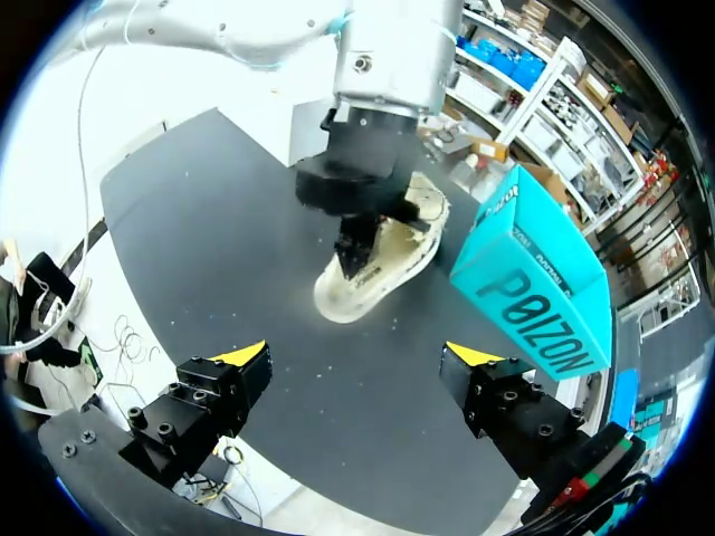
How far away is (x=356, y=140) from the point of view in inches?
6.62

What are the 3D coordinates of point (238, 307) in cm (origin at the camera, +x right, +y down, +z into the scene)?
(-16.2, 5.8, 28.7)

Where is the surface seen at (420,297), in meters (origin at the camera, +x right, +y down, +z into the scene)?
(0.099, 0.052, 0.366)

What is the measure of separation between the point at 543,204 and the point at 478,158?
59.30 inches

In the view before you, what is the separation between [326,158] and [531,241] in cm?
55.9

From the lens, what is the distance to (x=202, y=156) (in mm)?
390

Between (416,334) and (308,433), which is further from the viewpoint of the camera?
(416,334)

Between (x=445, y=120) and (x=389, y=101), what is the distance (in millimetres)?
2192

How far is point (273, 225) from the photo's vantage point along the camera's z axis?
36.0 cm

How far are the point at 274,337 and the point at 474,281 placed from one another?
31.6cm

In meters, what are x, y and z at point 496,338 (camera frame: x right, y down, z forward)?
(0.255, 0.137, 0.367)

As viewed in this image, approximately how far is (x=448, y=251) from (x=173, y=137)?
71.4 cm

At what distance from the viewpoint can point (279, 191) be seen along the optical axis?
39.3cm

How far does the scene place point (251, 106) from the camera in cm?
37.6

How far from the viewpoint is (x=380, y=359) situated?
1.003ft

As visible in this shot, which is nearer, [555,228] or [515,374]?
[515,374]

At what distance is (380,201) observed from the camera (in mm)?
176

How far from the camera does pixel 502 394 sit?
0.193 ft

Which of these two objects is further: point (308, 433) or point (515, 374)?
point (308, 433)

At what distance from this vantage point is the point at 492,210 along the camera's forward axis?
0.394 meters

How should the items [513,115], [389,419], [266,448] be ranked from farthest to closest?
[513,115] > [389,419] > [266,448]

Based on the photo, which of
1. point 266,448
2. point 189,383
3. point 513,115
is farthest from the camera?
point 513,115

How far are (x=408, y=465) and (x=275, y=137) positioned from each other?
0.597m
